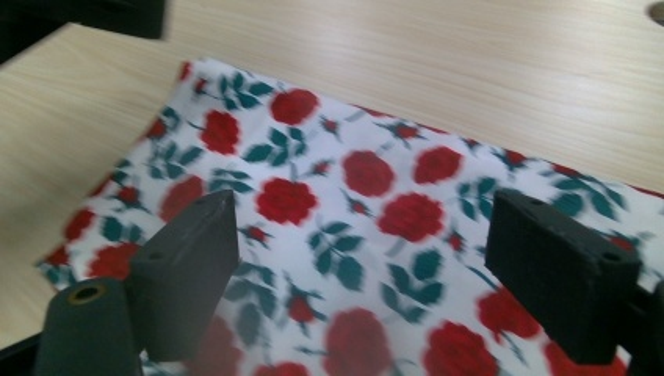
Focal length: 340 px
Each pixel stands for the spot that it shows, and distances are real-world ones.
* **d(point (22, 191), point (500, 124)):** 342 millimetres
* **far object point (414, 49) vs point (22, 191):** point (414, 49)
* **estimated 3D distance, point (431, 323) to point (414, 49):** 229 millimetres
* **point (229, 314) / point (378, 234) distance:** 91 millimetres
